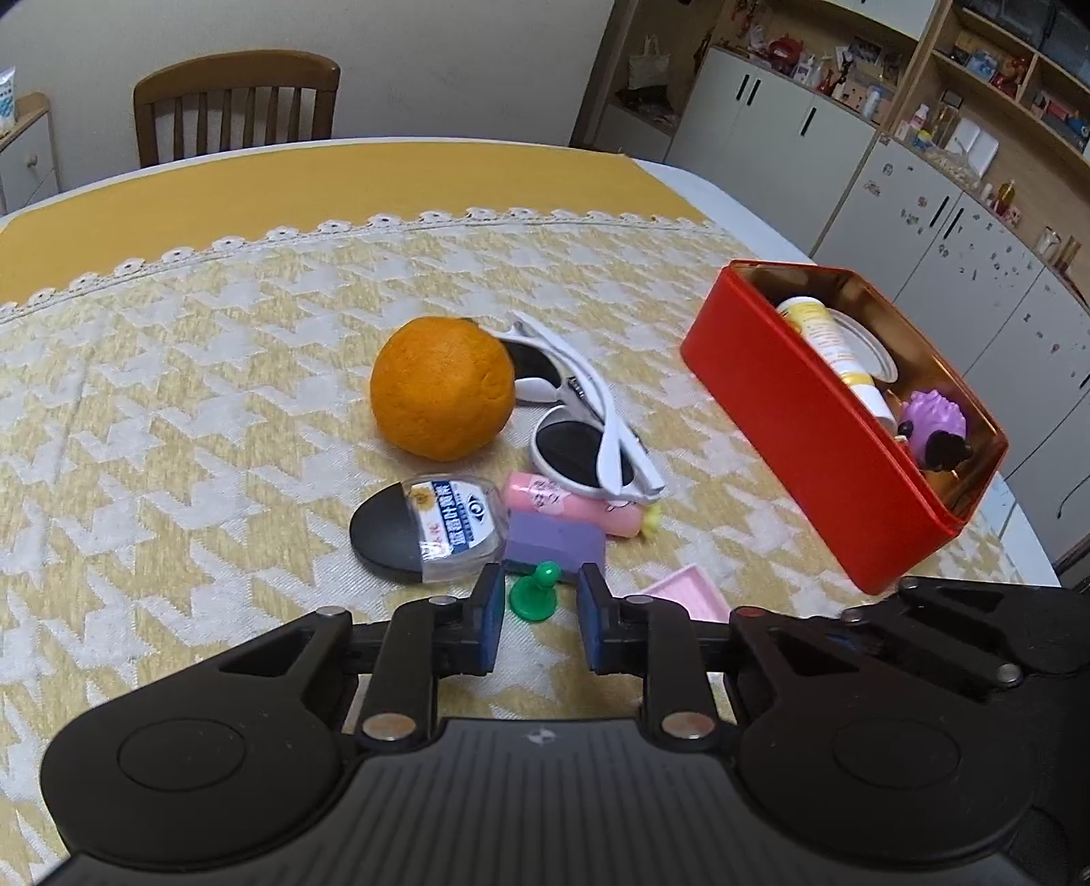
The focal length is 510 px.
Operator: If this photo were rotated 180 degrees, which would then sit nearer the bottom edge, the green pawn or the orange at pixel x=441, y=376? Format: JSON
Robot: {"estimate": "the orange"}
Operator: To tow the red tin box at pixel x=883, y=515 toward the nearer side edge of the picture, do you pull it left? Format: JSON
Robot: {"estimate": "no"}
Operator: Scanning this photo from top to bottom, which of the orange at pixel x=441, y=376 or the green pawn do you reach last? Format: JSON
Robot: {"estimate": "the green pawn"}
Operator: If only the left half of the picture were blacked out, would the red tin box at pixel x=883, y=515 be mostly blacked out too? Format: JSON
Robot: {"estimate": "no"}
